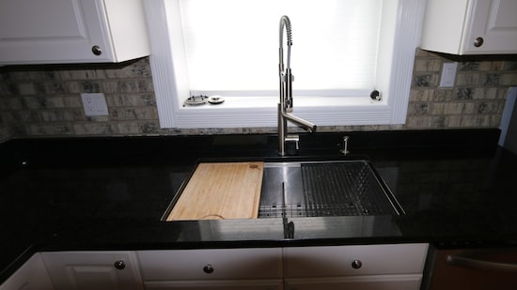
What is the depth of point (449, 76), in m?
1.342
